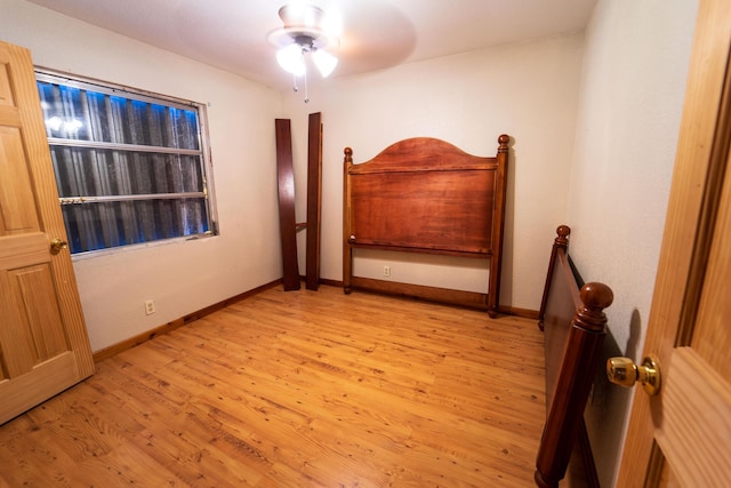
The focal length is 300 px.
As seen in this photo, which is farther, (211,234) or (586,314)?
(211,234)

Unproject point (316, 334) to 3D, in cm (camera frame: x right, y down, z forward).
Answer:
(-42, 78, 259)

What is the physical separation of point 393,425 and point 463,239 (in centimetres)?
180

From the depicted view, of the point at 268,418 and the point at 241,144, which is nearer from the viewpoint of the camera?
the point at 268,418

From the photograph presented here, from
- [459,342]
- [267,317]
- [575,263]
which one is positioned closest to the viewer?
[575,263]

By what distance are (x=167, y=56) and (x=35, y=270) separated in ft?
6.31

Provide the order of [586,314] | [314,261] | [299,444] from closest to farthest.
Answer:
[586,314] < [299,444] < [314,261]

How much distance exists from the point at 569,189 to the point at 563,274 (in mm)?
1234

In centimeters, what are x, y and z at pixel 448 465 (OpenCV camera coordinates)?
(38, 101, 137)

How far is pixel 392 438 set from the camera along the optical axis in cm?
151

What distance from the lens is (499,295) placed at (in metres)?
2.91

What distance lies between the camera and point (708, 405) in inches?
15.3

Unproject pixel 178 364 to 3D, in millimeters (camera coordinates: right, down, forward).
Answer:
(-1353, 869, 2178)

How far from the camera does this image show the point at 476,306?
297 centimetres

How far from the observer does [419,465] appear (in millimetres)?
1368

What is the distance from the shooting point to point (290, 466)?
1.37 meters

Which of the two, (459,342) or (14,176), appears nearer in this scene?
(14,176)

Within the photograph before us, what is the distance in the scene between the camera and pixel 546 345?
6.60 ft

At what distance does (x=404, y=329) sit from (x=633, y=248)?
6.18ft

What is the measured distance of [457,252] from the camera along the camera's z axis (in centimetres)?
289

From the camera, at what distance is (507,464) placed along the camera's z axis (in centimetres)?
137

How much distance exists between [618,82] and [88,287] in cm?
337

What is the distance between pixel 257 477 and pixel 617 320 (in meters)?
1.60
